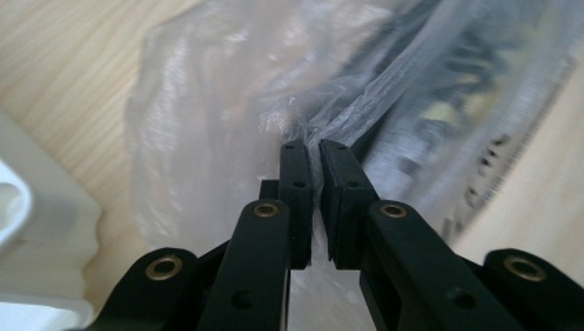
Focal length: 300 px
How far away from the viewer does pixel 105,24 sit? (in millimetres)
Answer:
About 208 mm from the camera.
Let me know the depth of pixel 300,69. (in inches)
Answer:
Depth: 7.4 in.
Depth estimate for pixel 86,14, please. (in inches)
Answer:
Approximately 8.2 in.
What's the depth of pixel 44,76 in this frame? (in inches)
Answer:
I'd estimate 7.7 in.
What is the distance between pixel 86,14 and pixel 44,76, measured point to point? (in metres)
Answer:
Roughly 0.053 m.
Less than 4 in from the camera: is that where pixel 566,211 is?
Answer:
no
